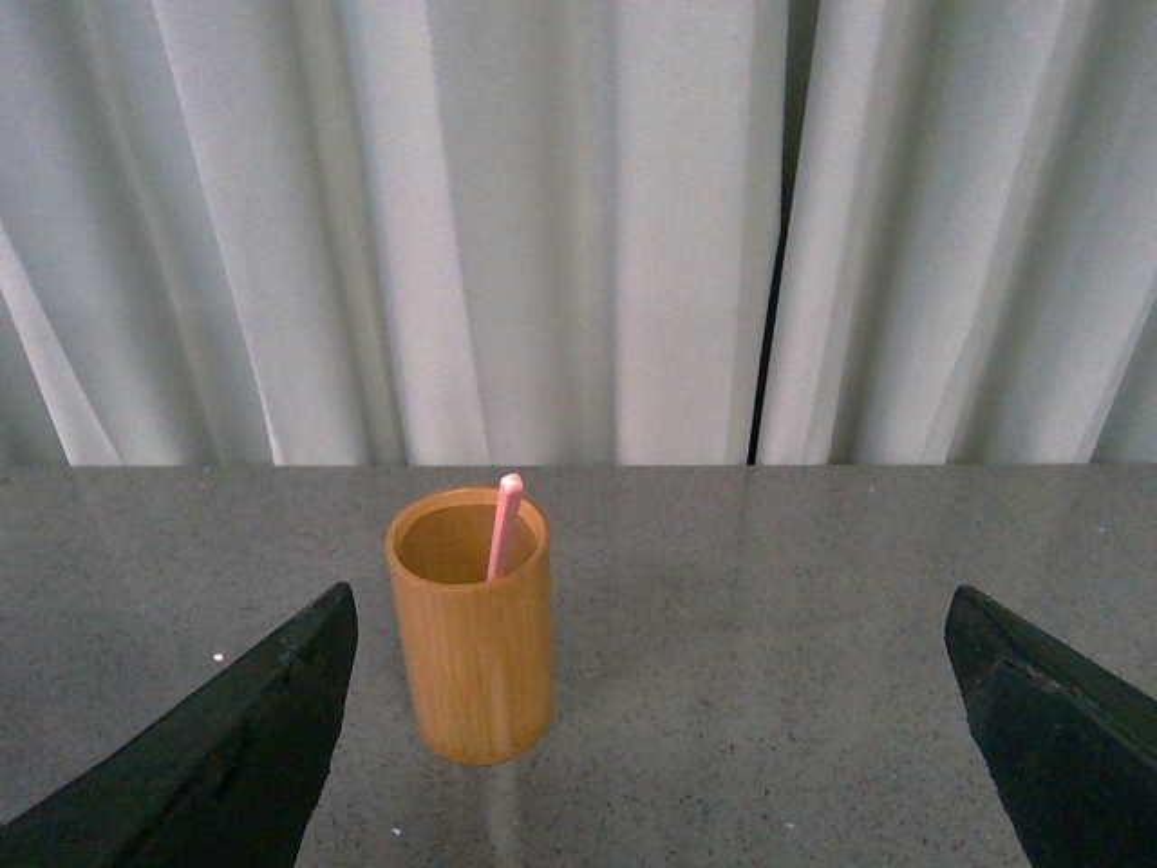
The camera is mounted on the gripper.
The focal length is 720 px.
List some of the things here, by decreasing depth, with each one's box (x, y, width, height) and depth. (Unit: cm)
white curtain: [0, 0, 1157, 465]; 56.3 cm
orange cup: [385, 488, 168, 277]; 34.8 cm
pink stick: [486, 474, 38, 108]; 27.0 cm

